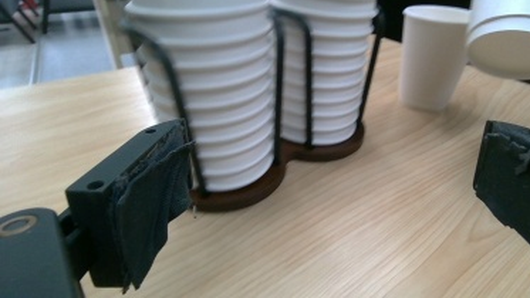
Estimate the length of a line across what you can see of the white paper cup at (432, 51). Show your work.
True span ~ 12.7 cm
Opposite edges: (429, 110), (436, 6)
Span in the image = sqrt((436 - 429)**2 + (110 - 6)**2) = 104 px
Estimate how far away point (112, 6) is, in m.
1.343
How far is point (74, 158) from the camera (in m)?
0.277
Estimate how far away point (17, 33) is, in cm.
275.5
